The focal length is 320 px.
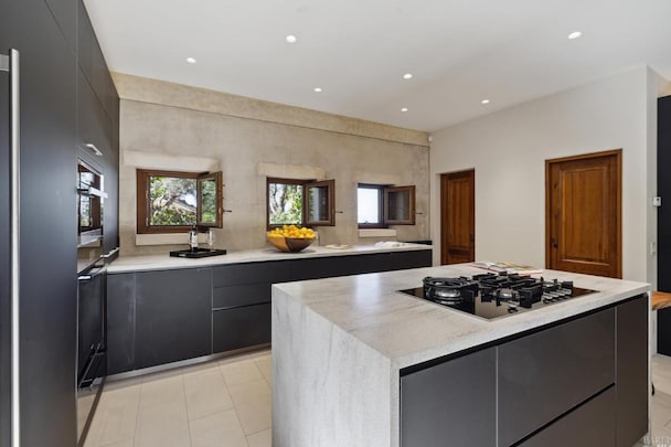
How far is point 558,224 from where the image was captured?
3994 millimetres

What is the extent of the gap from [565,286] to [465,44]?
2.20 metres

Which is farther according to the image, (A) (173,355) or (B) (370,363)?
(A) (173,355)

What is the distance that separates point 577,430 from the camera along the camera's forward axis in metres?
1.42

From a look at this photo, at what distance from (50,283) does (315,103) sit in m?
3.58

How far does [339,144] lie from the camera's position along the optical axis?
15.4 ft

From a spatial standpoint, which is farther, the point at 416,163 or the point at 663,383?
the point at 416,163

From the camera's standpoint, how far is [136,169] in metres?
3.28

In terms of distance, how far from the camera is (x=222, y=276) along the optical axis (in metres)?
2.91

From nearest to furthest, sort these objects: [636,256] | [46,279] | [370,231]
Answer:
[46,279], [636,256], [370,231]

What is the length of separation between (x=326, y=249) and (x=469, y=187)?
9.13ft

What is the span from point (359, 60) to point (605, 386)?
3009 mm

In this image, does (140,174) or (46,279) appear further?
(140,174)

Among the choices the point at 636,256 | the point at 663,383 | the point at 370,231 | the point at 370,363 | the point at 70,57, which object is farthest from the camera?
the point at 370,231

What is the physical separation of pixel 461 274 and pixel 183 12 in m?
2.73

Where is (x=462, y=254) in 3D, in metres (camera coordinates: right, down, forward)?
(2.13, 0.52, 5.33)

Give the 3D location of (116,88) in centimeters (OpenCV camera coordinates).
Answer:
(-221, -135, 312)

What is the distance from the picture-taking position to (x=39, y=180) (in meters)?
1.14

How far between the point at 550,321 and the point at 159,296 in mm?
2704

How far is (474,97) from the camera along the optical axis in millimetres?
4055

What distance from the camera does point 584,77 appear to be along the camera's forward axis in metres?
3.50

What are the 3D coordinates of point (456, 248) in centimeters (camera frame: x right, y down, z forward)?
(205, 43, 542)

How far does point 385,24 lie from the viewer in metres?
2.49
